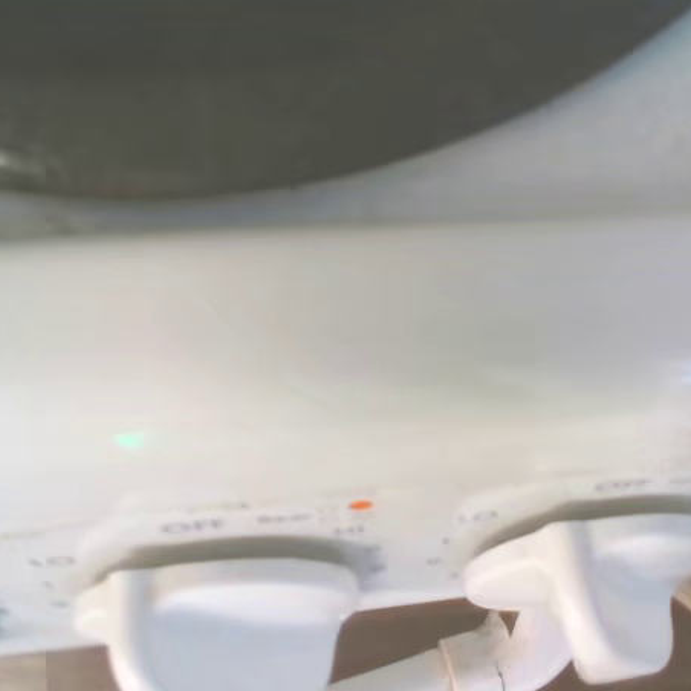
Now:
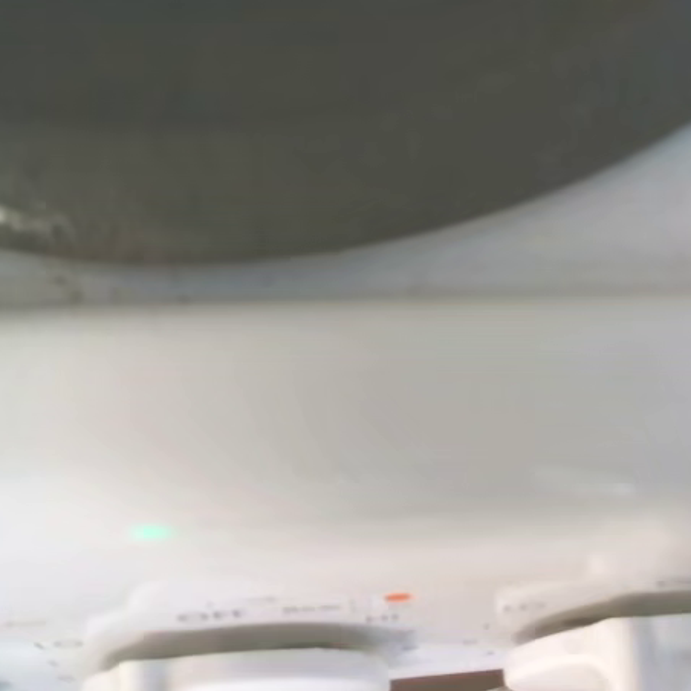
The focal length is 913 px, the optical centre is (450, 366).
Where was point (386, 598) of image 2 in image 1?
[350, 506]
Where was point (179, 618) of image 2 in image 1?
[163, 529]
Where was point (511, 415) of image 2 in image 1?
[454, 326]
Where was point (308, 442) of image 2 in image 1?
[276, 352]
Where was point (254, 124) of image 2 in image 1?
[221, 74]
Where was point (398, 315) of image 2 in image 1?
[352, 240]
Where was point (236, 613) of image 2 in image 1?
[214, 523]
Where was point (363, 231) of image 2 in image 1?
[319, 168]
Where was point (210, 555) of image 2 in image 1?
[193, 459]
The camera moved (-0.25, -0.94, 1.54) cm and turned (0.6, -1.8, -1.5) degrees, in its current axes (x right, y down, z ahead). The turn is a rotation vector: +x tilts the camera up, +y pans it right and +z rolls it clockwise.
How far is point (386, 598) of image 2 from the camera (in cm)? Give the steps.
Same point in image 1: (350, 506)
Lens distortion: small
With the camera's turn undone = (350, 506) rotated by (-0.6, 1.8, 1.5) degrees = (375, 513)
Shift in y = 513 - 598 = -85 px
Pixels from centre = 513 - 366 = 147 px
Depth = (focal length · move down - pixels from centre · move ahead) / shift = (913 · (-0.94) - 147 · 1.54) / (-85) = (-858.22 - 226.38) / (-85) = -1084.6 / (-85) = 12.8 cm
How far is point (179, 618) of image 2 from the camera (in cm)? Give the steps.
Same point in image 1: (163, 529)
Lens distortion: small
With the camera's turn undone = (163, 529) rotated by (-0.6, 1.8, 1.5) degrees = (189, 530)
Shift in y = 530 - 618 = -88 px
Pixels from centre = 530 - 366 = 164 px
Depth = (focal length · move down - pixels from centre · move ahead) / shift = (913 · (-0.94) - 164 · 1.54) / (-88) = (-858.22 - 252.56) / (-88) = -1110.78 / (-88) = 12.6 cm
